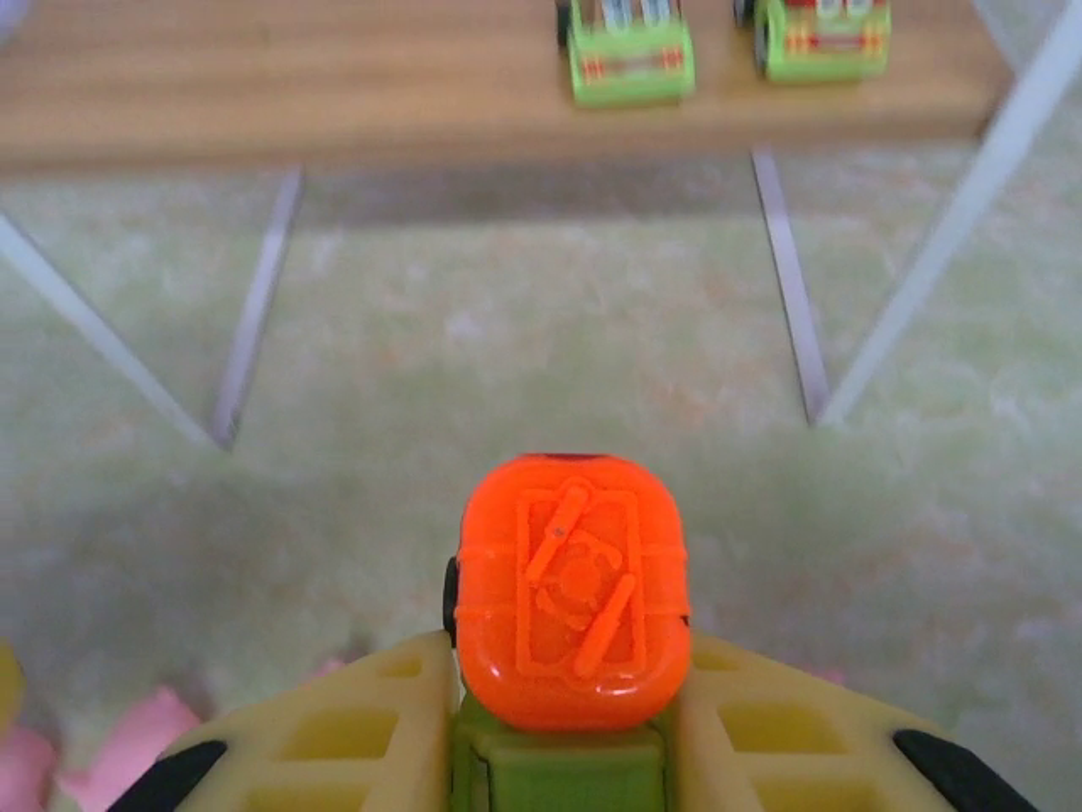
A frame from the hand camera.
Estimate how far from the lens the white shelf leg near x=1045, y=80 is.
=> about 15.1 cm
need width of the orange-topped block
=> about 2.4 cm
